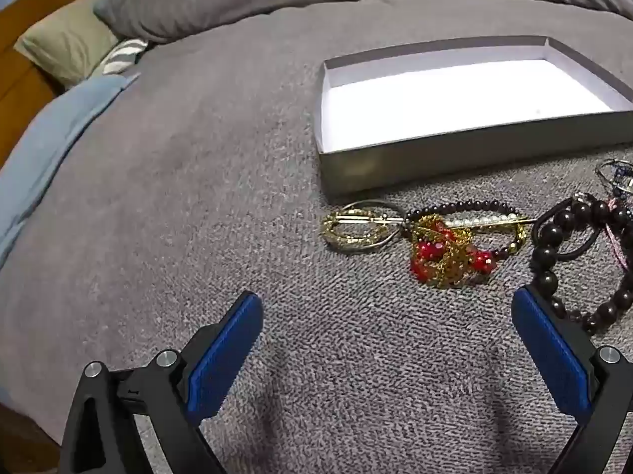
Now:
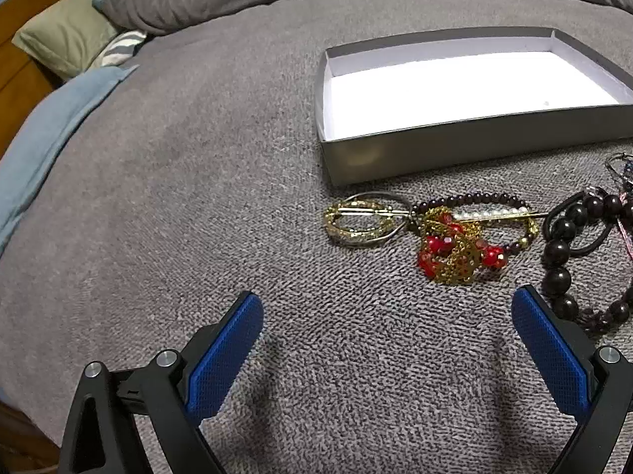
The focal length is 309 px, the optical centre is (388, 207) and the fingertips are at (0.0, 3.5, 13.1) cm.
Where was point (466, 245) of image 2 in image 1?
[456, 250]
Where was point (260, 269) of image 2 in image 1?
[262, 274]
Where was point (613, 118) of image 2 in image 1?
[604, 125]
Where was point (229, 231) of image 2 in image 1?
[232, 237]
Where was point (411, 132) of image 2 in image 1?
[406, 143]
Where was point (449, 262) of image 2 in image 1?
[440, 267]
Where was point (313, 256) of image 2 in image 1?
[312, 261]
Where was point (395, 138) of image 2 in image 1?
[391, 149]
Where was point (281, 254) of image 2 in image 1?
[282, 260]
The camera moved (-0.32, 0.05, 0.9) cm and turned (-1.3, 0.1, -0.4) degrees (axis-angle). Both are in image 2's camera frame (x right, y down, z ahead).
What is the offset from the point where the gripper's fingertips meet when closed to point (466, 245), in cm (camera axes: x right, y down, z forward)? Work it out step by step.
Same point in image 1: (456, 250)
Lens distortion: small
Without the rotation = (456, 250) rotated by (1.3, -0.1, 0.4) degrees = (455, 243)
Disparity in x = 455 − 466 = -11 px
Pixels from centre = 455 − 388 = 67 px
Depth = (focal length × move right − pixels from centre × move ahead) ÷ disparity = (309 × (-0.32) − 67 × 0.9) ÷ (-11) = (-98.88 − 60.3) ÷ (-11) = -159.18 ÷ (-11) = 14.5 cm
Right of the camera ≈ 3.8 cm
Down from the camera ≈ 1.9 cm
From the fingertips = (right, down, depth) − fingertips = (3.8, 1.9, 14.5) − (0.0, 3.5, 13.1) = (3.8, -1.6, 1.4) cm
Would the fingertips close on that exact spot? no
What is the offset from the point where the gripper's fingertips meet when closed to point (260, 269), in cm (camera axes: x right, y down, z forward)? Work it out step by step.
Same point in image 1: (262, 274)
Lens distortion: small
Without the rotation = (262, 274) rotated by (1.3, -0.1, 0.4) degrees = (262, 266)
Disparity in y = 266 − 269 = -3 px, too small to triangulate
Depth ≈ 15.1 cm
Right of the camera ≈ -6.7 cm
Down from the camera ≈ 3.3 cm
From the fingertips = (right, down, depth) − fingertips = (-6.7, 3.3, 15.1) − (0.0, 3.5, 13.1) = (-6.7, -0.2, 2.0) cm
Would the fingertips close on that exact spot? no
